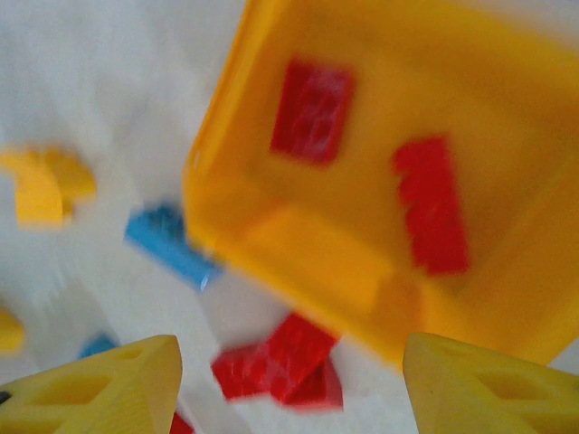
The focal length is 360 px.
<question>Teleop here, how wide is the red lego @ [317, 94] so I can set the jaws?</question>
<answer>About 35 mm</answer>
<question>Which is nearer to us in this shot, the red lego @ [317, 94] or the blue brick @ [156, 230]?</question>
<answer>The red lego</answer>
